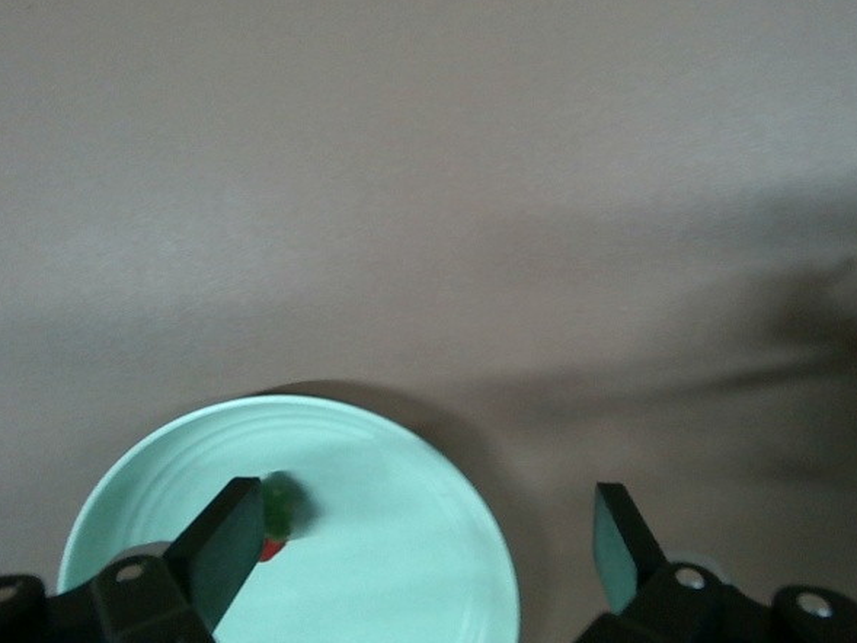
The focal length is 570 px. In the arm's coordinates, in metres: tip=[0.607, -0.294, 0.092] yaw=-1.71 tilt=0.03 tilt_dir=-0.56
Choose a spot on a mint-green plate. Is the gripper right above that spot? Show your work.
Mint-green plate: pixel (399, 562)
Going straight down, the gripper lands at: (440, 422)
Offset right in the picture ~ -0.020 m
Offset up in the picture ~ -0.063 m
Picture right, in the arm's axes = (cos(yaw), sin(yaw)) = (cos(-1.71), sin(-1.71)) = (-0.139, -0.990)
Picture up, in the arm's axes = (-sin(yaw), cos(yaw)) = (0.990, -0.139)
Move = offset right * picture right + offset up * picture up = -0.020 * (-0.139, -0.990) + (-0.063) * (0.990, -0.139) = (-0.060, 0.029) m
Goal = tip + move = (0.607, -0.294) + (-0.060, 0.029) = (0.547, -0.265) m
Length of the move = sqrt((-0.060)**2 + 0.029**2) = 0.067 m
Lined up (within 0.02 m)? 0.067 >= 0.02, so no
